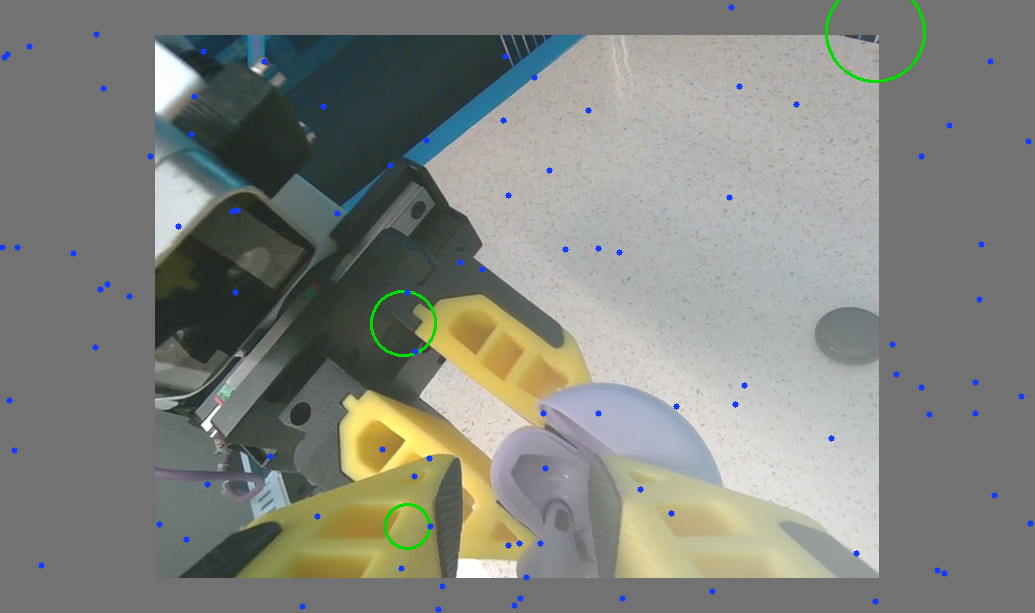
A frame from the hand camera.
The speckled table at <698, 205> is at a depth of 0.48 metres.
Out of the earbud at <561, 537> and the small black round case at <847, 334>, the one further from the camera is the small black round case.
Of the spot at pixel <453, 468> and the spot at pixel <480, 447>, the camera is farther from the spot at pixel <480, 447>.
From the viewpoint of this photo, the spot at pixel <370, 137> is 0.70 metres away.
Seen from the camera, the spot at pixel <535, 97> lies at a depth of 0.68 metres.
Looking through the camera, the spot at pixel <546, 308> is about 0.48 metres away.
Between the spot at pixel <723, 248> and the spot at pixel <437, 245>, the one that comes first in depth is the spot at pixel <437, 245>.
